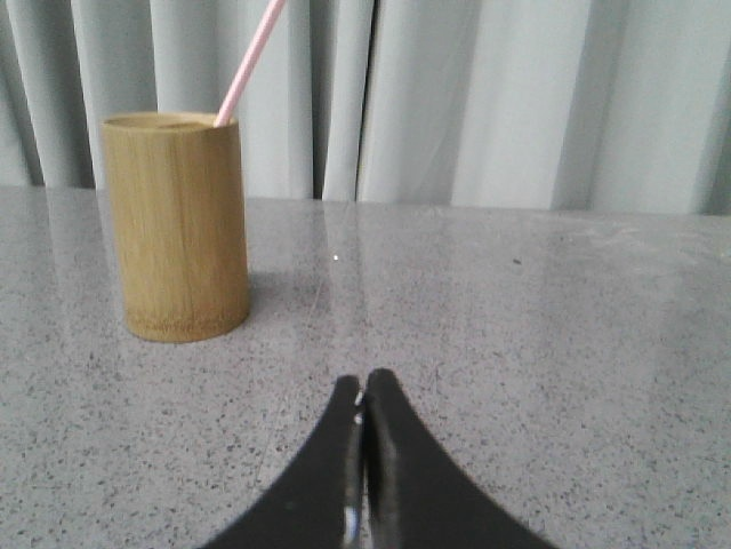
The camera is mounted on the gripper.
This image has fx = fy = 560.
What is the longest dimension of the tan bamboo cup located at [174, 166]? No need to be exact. 15 cm.
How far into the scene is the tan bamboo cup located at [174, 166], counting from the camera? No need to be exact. 31 cm.
